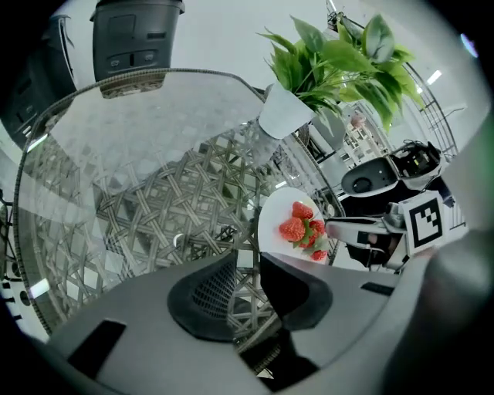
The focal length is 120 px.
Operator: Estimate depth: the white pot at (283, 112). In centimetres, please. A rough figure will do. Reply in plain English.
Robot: The camera is separated from the white pot at (283, 112) by 18cm.
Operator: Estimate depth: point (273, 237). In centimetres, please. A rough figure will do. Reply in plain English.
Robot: The camera is separated from point (273, 237) by 15cm.
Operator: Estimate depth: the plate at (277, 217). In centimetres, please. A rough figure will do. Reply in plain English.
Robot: The camera is separated from the plate at (277, 217) by 16cm.
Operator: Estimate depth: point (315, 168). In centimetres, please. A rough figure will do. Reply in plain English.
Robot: The camera is separated from point (315, 168) by 30cm.
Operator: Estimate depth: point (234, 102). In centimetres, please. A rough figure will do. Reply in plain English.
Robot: The camera is separated from point (234, 102) by 24cm.
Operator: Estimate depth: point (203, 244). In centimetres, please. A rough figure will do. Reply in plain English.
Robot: The camera is separated from point (203, 244) by 12cm.
